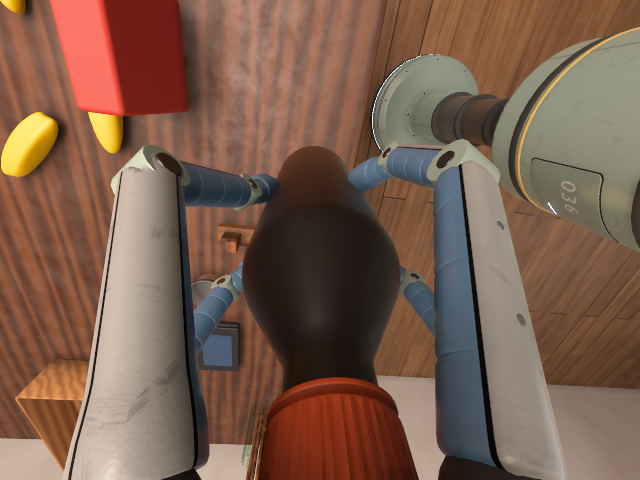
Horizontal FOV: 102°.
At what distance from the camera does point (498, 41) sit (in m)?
1.208

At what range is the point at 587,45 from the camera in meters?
0.400

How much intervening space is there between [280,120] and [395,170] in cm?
51.8

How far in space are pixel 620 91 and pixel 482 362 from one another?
474mm

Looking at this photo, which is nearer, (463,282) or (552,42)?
(463,282)

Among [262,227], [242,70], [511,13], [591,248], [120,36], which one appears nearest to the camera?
[262,227]

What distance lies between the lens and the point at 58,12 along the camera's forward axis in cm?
29.8

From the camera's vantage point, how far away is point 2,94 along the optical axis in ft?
1.697

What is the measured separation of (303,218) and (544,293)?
2.514 metres

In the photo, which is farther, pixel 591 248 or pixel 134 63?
pixel 591 248

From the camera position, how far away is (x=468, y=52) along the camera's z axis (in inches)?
48.18

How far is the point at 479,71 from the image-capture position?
1.261 metres

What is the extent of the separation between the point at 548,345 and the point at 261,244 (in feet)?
9.852

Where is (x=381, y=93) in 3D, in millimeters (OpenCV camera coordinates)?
(259, -617, 1097)

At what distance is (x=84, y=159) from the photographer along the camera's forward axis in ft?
1.900

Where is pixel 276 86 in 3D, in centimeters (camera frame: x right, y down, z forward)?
(-8.8, -31.1, 52.8)

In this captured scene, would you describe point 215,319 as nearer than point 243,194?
No

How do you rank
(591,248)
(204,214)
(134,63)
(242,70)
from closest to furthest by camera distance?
(134,63), (242,70), (204,214), (591,248)

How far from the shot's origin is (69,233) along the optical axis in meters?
0.659

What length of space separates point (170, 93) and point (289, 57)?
0.231m

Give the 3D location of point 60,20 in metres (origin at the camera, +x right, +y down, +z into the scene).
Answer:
(-0.300, -0.254, 0.301)

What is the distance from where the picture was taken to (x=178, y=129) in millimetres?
558

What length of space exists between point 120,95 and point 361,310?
1.423ft
